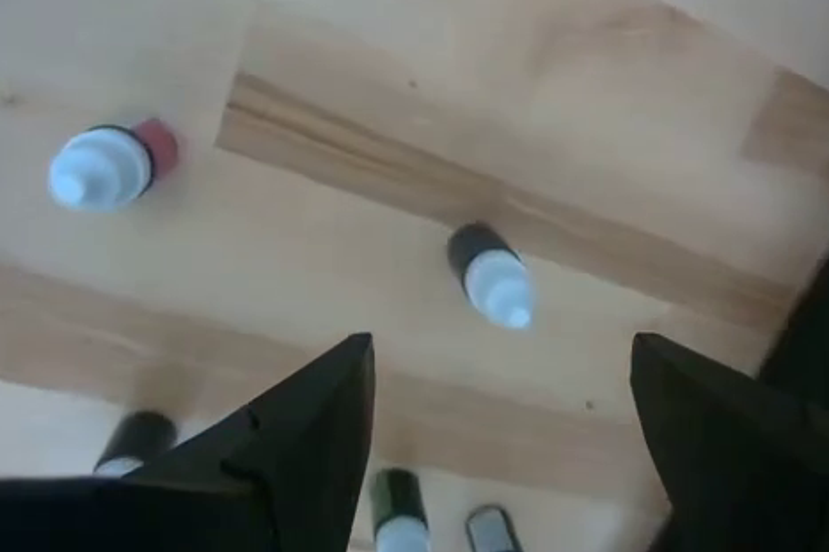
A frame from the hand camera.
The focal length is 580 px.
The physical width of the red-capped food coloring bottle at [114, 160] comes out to 18 millimetres.
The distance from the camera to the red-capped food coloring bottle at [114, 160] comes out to 125 millimetres.
